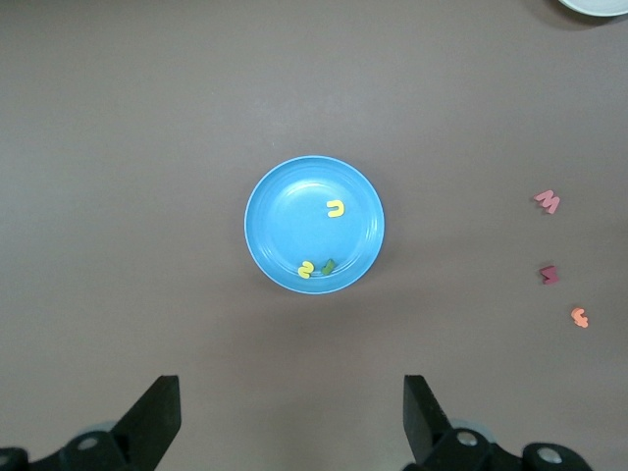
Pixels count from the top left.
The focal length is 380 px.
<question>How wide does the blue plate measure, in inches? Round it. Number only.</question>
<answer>8</answer>
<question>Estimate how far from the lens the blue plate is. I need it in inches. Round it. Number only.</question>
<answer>22</answer>
